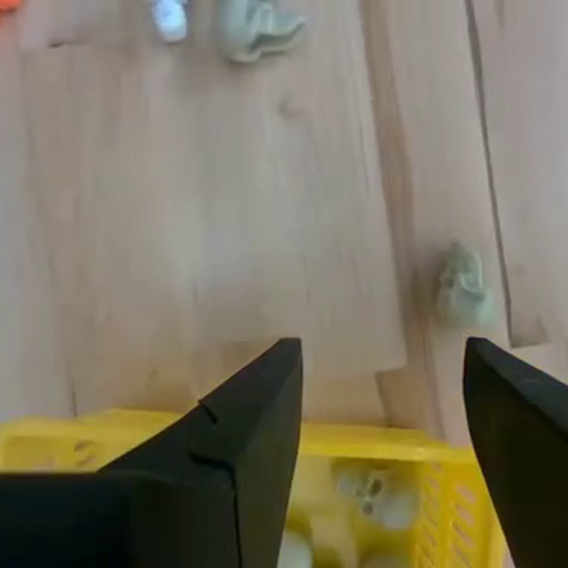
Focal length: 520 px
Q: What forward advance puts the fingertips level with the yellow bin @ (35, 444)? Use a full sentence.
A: The forward distance from the fingertips along the tool axis to the yellow bin @ (35, 444) is 0.025 metres.
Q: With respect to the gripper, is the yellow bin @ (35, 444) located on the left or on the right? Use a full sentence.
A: To center on the yellow bin @ (35, 444), the arm must translate left.
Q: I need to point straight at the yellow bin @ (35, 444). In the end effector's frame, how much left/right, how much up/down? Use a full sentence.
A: In the gripper's frame, pointing the fingers straight at the yellow bin @ (35, 444) calls for a shift of 0.100 metres to the left and 0.040 metres down.
